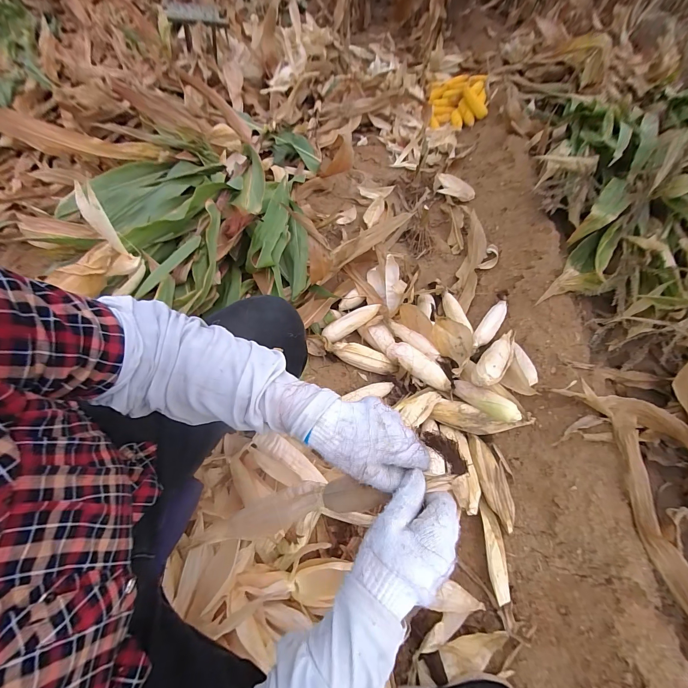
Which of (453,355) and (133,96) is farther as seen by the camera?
(133,96)

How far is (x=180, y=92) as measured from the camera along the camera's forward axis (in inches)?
64.09

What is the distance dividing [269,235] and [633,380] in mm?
1117

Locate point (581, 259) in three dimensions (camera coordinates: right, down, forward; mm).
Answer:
(859, -307, 1117)

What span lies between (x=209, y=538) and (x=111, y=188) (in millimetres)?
1079

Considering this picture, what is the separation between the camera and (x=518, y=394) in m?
0.83

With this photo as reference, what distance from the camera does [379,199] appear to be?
128.4cm

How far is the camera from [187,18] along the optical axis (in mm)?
1703

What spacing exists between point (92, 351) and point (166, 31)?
2.69 meters

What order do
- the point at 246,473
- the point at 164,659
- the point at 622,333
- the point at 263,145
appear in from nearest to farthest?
1. the point at 164,659
2. the point at 246,473
3. the point at 622,333
4. the point at 263,145

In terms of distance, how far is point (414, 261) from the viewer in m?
1.20

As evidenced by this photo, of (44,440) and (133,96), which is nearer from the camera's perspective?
(44,440)

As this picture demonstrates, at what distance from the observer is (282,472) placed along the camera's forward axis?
65.0 centimetres

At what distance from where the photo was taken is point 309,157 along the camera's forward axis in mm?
1224

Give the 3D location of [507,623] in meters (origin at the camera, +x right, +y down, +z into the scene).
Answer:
(0.332, 0.568, 0.627)

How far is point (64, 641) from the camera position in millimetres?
208

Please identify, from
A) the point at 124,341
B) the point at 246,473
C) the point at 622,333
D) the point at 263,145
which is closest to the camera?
the point at 124,341

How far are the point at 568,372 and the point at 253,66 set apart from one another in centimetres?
206.3

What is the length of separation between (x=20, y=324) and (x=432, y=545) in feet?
1.20

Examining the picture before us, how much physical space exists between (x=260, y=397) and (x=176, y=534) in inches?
11.38

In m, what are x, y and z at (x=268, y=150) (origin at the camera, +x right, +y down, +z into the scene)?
(-0.291, -0.746, 1.188)

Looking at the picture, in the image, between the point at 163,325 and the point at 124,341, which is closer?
the point at 124,341

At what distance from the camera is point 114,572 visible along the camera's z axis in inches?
10.28
